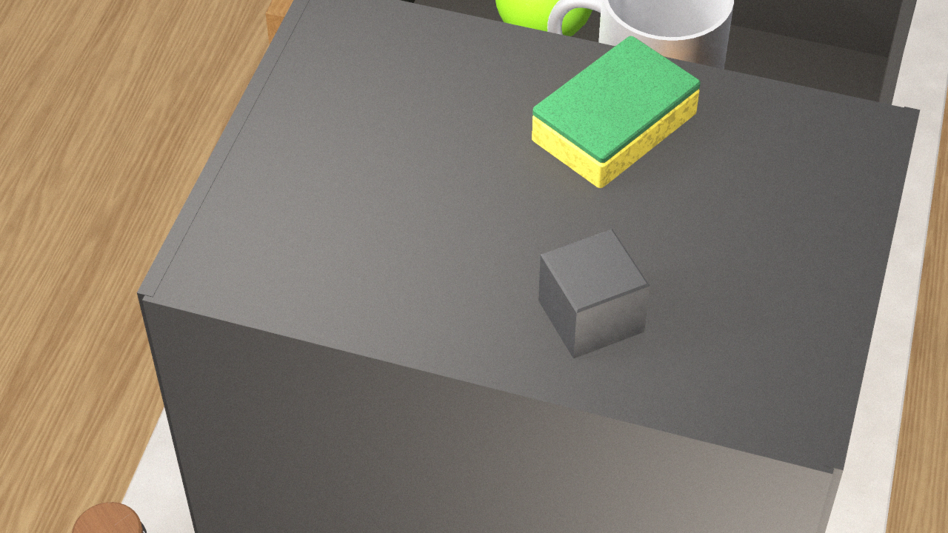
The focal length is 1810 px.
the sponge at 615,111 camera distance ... 106 cm
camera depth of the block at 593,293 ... 95 cm
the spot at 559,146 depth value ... 106 cm
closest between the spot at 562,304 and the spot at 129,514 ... the spot at 562,304
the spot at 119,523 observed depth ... 145 cm
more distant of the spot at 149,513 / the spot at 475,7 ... the spot at 149,513
